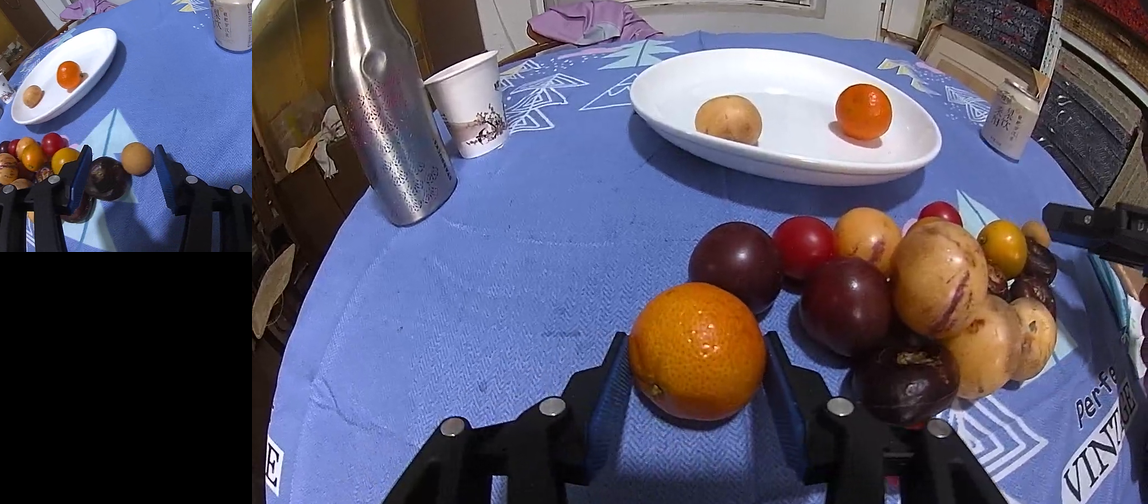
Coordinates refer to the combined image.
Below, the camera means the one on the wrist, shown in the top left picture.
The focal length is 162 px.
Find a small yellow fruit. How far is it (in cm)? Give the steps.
Position in the image: (137, 157)
Edges: (136, 141), (136, 176)
Size in the image = 176 − 141 = 35 px
Real size ≈ 3.1 cm
Distance = focal length × real size ÷ size in the image = 162 × 3.1 ÷ 35 = 14.3 cm
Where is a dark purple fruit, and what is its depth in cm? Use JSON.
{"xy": [106, 178], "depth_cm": 13.0}
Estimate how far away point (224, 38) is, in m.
0.17
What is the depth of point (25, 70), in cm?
52.3
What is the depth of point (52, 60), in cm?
37.5
